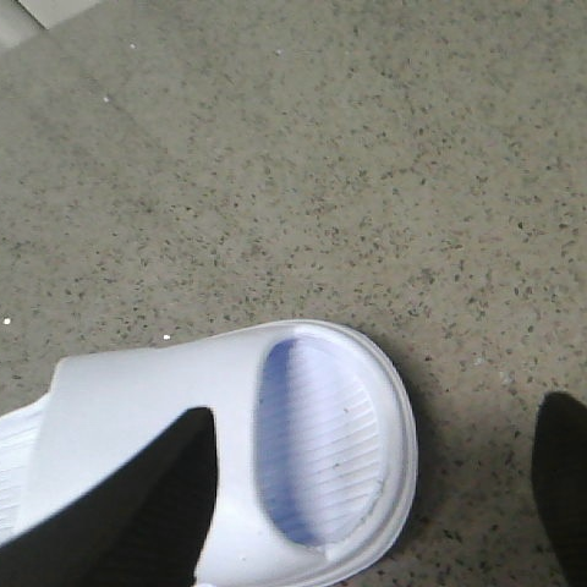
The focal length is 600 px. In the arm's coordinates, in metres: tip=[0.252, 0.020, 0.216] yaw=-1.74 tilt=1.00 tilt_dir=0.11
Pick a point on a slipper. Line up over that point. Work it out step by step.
Slipper: pixel (312, 424)
Going straight down, the gripper lands at: (501, 531)
Offset right in the image: about -0.058 m
Offset up in the image: about 0.038 m
Image right, in the arm's axes = (cos(yaw), sin(yaw)) = (cos(-1.74), sin(-1.74)) = (-0.168, -0.986)
Image up, in the arm's axes = (-sin(yaw), cos(yaw)) = (0.986, -0.168)
Move = offset right * image right + offset up * image up = -0.058 * (-0.168, -0.986) + 0.038 * (0.986, -0.168) = (0.047, 0.051) m
Target = tip + move = (0.252, 0.020) + (0.047, 0.051) = (0.299, 0.071) m
Length of the move = sqrt(0.047^2 + 0.051^2) = 0.069 m
Lined up to begin with (within 0.02 m)? 0.069 >= 0.02, so no
